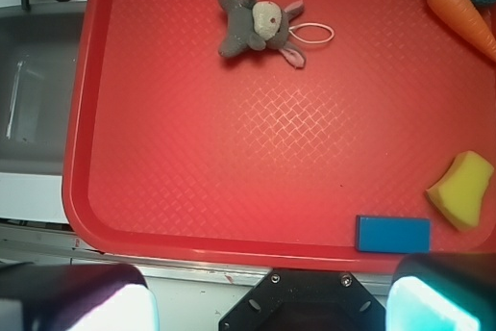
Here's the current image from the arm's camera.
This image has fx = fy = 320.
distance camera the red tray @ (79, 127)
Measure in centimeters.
The red tray @ (79, 127) sits about 31.1 centimeters away.
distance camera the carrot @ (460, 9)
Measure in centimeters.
The carrot @ (460, 9) sits about 29.0 centimeters away.
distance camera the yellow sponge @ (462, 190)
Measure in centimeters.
The yellow sponge @ (462, 190) sits about 27.4 centimeters away.
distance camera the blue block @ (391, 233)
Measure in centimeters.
The blue block @ (391, 233) sits about 28.6 centimeters away.
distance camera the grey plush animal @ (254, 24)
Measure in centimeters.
The grey plush animal @ (254, 24) sits about 28.9 centimeters away.
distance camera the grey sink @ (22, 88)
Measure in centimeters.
The grey sink @ (22, 88) sits about 34.6 centimeters away.
